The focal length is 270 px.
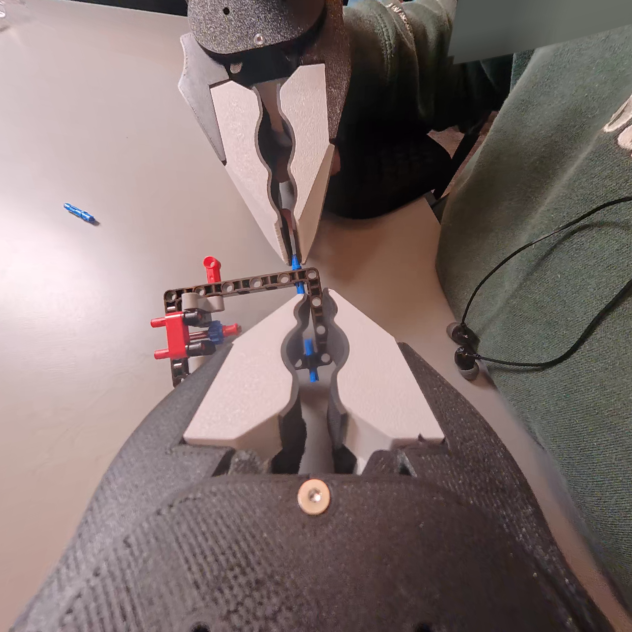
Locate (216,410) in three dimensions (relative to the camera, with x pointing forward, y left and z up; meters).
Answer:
(0.070, 0.027, -0.025)

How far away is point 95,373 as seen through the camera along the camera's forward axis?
0.490ft

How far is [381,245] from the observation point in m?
0.234

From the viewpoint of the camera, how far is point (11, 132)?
9.11 inches

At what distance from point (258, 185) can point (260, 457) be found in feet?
0.437

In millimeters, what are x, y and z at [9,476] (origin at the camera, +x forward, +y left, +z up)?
(122, 141, -74)

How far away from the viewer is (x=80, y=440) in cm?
13.3

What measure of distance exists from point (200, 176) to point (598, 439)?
1.079ft

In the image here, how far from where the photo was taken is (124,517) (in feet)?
0.166

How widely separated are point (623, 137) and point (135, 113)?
1.262 ft

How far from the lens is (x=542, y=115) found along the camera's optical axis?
0.167m

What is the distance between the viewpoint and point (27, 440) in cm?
13.0

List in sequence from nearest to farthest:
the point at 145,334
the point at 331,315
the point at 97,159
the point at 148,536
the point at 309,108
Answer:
the point at 148,536 < the point at 331,315 < the point at 309,108 < the point at 145,334 < the point at 97,159

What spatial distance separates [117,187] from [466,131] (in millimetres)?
389

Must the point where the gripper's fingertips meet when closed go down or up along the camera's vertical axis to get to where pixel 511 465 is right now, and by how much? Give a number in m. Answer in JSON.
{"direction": "down", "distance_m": 0.048}

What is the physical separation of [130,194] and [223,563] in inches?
10.35

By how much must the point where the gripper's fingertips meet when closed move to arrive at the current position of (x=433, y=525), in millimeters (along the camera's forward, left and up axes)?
(-106, -21, -51)

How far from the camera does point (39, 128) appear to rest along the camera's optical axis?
0.239 m

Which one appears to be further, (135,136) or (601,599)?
(135,136)

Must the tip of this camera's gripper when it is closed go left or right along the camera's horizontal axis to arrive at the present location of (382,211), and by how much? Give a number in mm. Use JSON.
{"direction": "right", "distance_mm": 63}

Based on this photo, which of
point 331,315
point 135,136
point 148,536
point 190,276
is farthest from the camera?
point 135,136

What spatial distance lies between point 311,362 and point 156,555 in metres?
0.110

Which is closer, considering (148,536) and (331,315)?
(148,536)

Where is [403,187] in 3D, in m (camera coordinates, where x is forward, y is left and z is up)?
(0.252, -0.084, 0.122)

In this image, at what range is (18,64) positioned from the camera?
0.283 m

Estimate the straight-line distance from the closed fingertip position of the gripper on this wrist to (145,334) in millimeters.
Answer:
109

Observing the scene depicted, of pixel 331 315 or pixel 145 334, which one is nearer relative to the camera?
pixel 331 315
